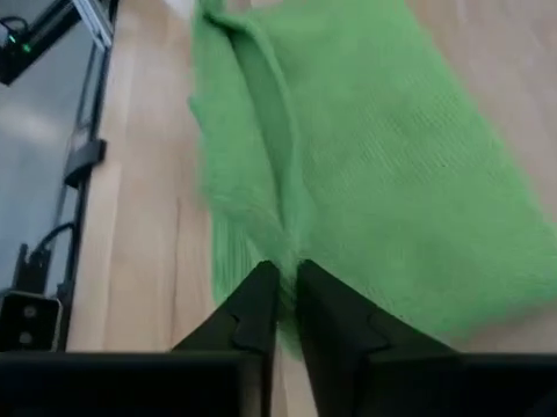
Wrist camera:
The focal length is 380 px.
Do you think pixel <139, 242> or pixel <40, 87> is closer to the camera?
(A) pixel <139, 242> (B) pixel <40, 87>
(A)
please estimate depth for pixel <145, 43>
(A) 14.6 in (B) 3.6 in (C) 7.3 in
(A)
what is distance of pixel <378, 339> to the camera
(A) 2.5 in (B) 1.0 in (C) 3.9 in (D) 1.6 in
(A)
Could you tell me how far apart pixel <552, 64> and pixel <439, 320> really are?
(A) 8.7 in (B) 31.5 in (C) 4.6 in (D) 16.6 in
(C)
